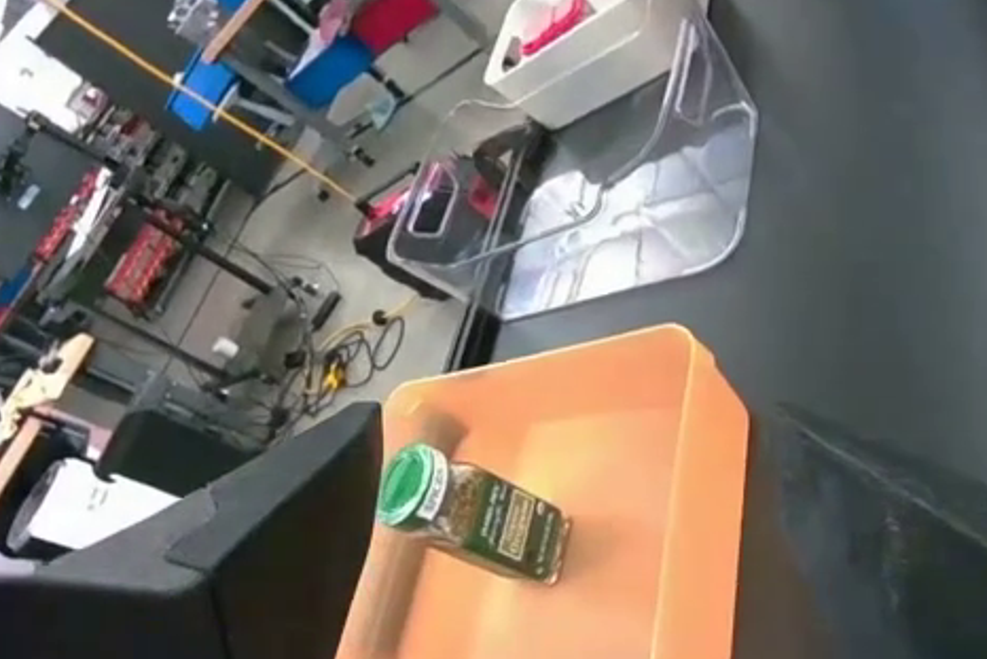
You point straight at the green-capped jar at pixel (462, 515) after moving 36 millimetres left and 165 millimetres down.
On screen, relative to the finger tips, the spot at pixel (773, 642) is lower.
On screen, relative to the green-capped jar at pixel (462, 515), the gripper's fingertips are higher.
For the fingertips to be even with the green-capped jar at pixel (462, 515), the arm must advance 199 millimetres.
